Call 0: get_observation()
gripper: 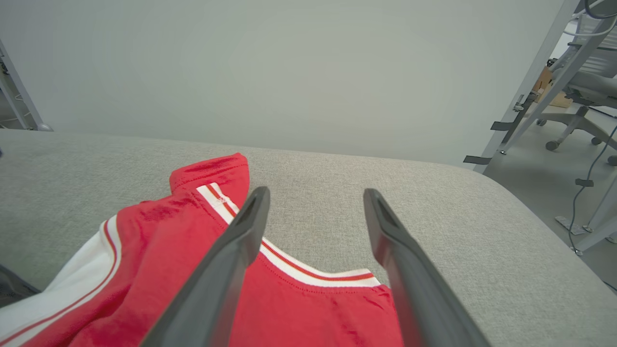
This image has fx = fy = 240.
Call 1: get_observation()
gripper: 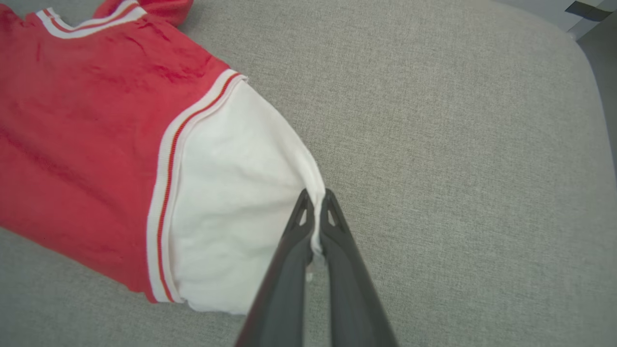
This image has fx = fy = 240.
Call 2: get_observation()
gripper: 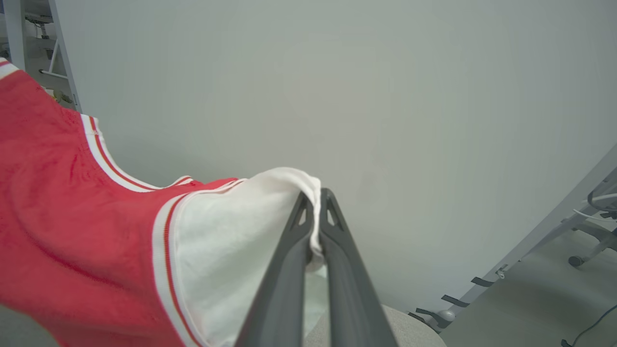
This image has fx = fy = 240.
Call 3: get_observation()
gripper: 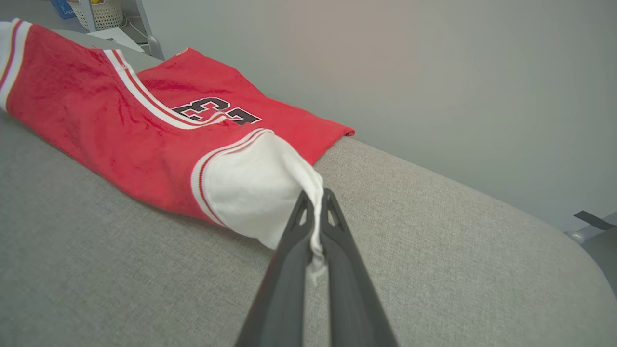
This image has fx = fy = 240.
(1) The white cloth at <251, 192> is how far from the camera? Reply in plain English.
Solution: I'd estimate 13.3 cm.
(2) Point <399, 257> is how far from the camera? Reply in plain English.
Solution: Looks like 22.5 cm.
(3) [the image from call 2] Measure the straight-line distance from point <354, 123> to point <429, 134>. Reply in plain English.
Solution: Somewhere around 13.1 cm.
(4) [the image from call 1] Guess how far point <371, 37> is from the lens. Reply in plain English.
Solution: I'd say 21.8 cm.
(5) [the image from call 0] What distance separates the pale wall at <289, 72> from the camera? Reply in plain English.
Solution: It's about 49.2 cm away.
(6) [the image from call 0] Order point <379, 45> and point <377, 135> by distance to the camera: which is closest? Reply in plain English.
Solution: Point <379, 45> is closer.
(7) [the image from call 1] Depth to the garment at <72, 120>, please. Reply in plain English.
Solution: The garment at <72, 120> sits about 15.5 cm away.
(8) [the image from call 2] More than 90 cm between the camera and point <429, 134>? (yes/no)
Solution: No.
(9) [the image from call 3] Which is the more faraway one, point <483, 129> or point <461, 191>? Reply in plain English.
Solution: It would be point <483, 129>.
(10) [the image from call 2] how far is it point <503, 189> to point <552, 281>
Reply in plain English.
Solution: Estimated: 139.7 cm.
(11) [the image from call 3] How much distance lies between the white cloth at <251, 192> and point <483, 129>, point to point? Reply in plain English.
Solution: Estimated: 44.0 cm.
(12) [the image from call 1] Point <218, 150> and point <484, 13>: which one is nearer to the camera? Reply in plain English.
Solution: Point <218, 150> is the nearer one.
